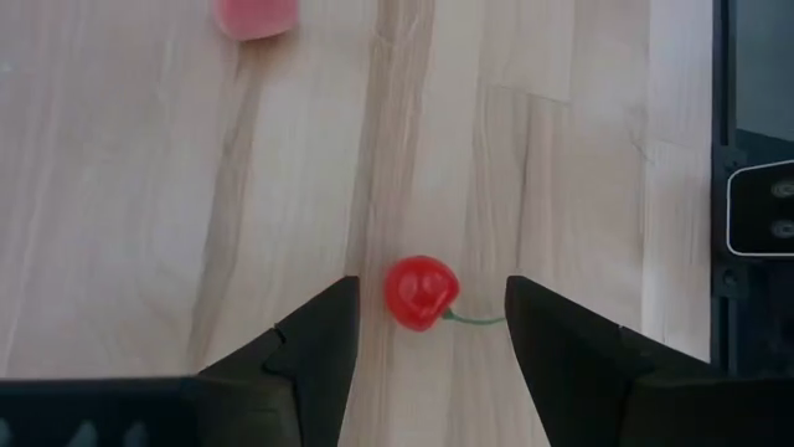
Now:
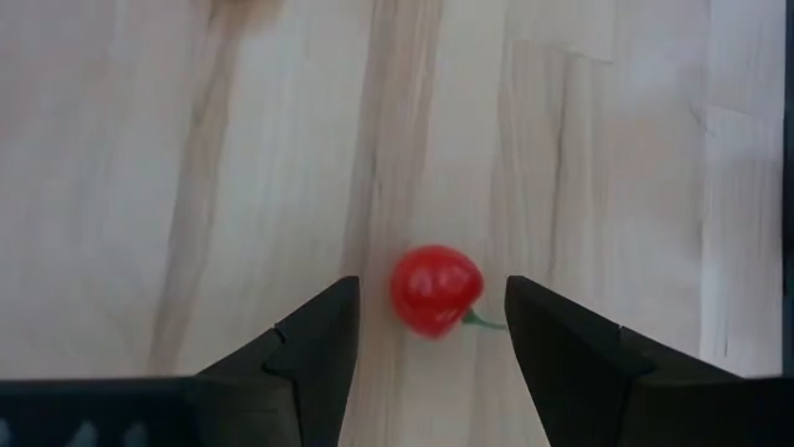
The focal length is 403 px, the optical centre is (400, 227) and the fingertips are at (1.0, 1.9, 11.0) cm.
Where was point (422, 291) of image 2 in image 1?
[410, 293]
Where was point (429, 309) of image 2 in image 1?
[415, 307]
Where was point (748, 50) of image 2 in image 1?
[681, 91]
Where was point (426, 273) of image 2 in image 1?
[413, 278]
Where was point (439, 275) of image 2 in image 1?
[424, 280]
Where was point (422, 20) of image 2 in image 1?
[411, 69]
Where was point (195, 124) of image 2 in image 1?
[225, 156]
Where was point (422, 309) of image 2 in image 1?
[410, 307]
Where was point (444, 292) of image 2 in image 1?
[427, 294]
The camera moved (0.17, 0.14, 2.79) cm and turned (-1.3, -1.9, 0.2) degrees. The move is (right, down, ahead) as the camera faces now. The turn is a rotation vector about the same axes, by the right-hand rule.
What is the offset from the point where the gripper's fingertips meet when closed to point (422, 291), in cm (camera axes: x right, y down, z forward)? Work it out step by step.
Same point in image 1: (410, 293)
Lens distortion: small
With the camera's turn undone = (410, 293) rotated by (1.3, 1.9, -0.2) degrees = (424, 284)
Shift in y = 284 - 291 = -7 px, too small to triangulate
Depth by eye ~ 10.9 cm
Right of the camera = (x - centre x) * depth / focal length = (422 - 400) * 10.9 / 403 = 0.6 cm
Down from the camera = (y - centre y) * depth / focal length = (291 - 227) * 10.9 / 403 = 1.7 cm
From the fingertips = (right, down, depth) - fingertips = (0.6, 1.7, 10.9) - (1.0, 1.9, 11.0) = (-0.4, -0.2, -0.1) cm
If I closed now, would that point be between the fingertips? yes
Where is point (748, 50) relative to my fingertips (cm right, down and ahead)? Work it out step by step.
Same point in image 1: (681, 91)
Lens distortion: small
With the camera's turn undone = (681, 91) rotated by (1.3, 1.9, -0.2) degrees = (703, 76)
Shift in x = 703 - 748 = -45 px
Pixels from centre = 703 - 400 = 303 px
Depth = (focal length * move right - pixels from centre * move ahead) / shift = (403 * 0.17 - 303 * 2.79) / (-45) = (68.51 - 845.37) / (-45) = -776.86 / (-45) = 17.3 cm
Right of the camera ~ 15.2 cm
Down from the camera ~ -7.6 cm
From the fingertips = (right, down, depth) - fingertips = (15.2, -7.6, 17.3) - (1.0, 1.9, 11.0) = (14.2, -9.5, 6.3) cm
If I closed now, would that point be between the fingertips? no
